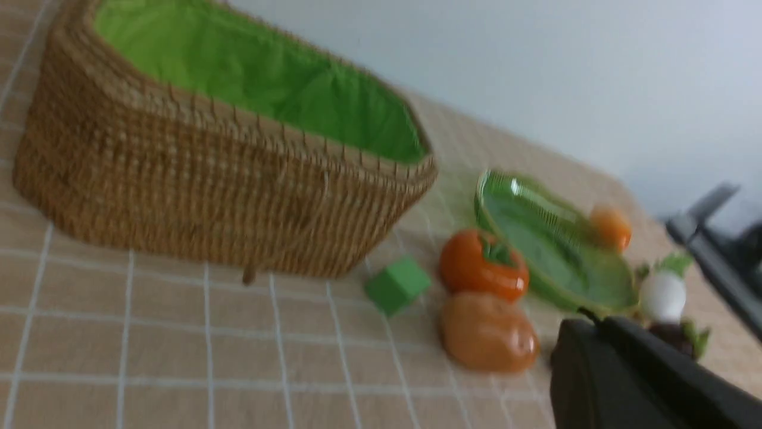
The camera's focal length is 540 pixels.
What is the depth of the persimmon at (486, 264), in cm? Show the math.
Actual size ≈ 8.7 cm
Endpoints: (440, 257), (528, 271)
Size in pixels = √((528 - 440)² + (271 - 257)²) = 89 px
Depth = focal length · actual size / size in pixels = 540 · 8.7 / 89 = 52.8 cm
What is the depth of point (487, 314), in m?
0.449
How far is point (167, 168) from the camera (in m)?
0.311
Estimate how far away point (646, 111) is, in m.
0.958
